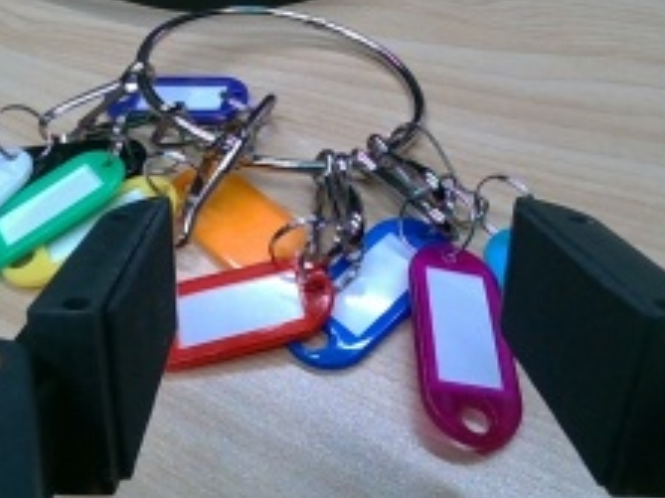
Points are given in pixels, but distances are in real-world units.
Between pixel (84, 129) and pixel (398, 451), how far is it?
About 127 mm

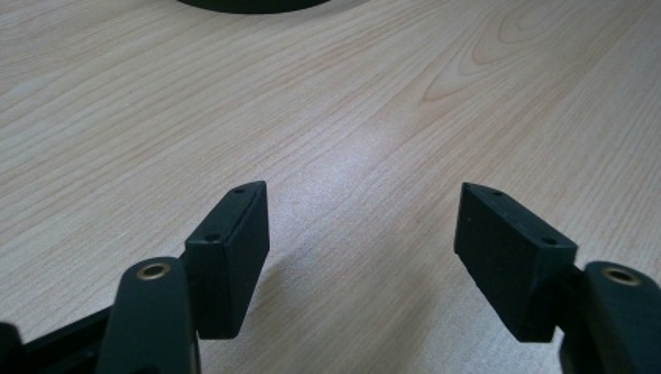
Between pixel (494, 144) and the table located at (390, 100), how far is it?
About 51 mm

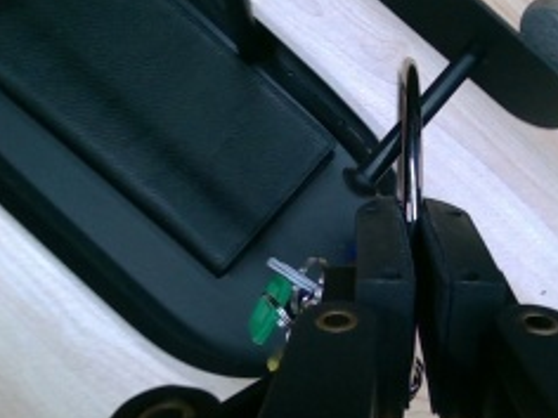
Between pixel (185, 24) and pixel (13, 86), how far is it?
About 99 mm

